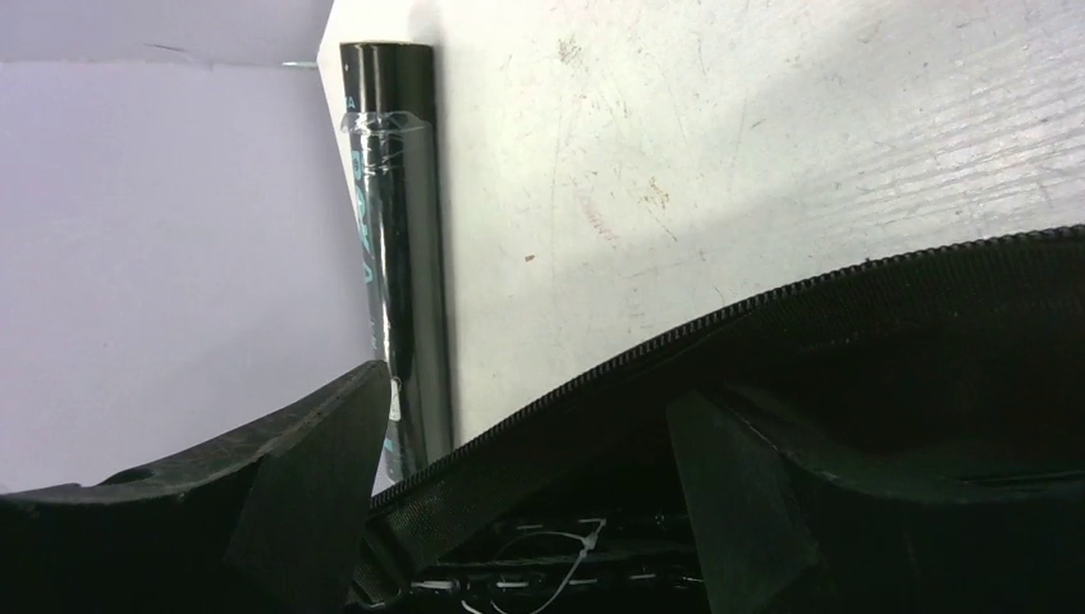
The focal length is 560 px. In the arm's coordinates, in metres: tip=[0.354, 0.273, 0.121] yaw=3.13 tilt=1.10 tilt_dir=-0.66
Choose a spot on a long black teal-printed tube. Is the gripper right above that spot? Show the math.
Long black teal-printed tube: pixel (389, 122)
Spot straight below the gripper: (792, 304)
Error right in the image ≈ -0.311 m
Error up in the image ≈ 0.069 m
Image right, in the arm's axes = (cos(yaw), sin(yaw)) = (cos(3.13), sin(3.13)) = (-1.000, 0.012)
Image up, in the arm's axes = (-sin(yaw), cos(yaw)) = (-0.012, -1.000)
Move = error right × image right + error up × image up = -0.311 × (-1.000, 0.012) + 0.069 × (-0.012, -1.000) = (0.310, -0.073) m
Target = tip + move = (0.354, 0.273) + (0.310, -0.073) = (0.664, 0.200) m
Length of the move = √(0.310² + (-0.073)²) = 0.318 m
Lined up (within 0.02 m)? 0.318 ≥ 0.02, so no
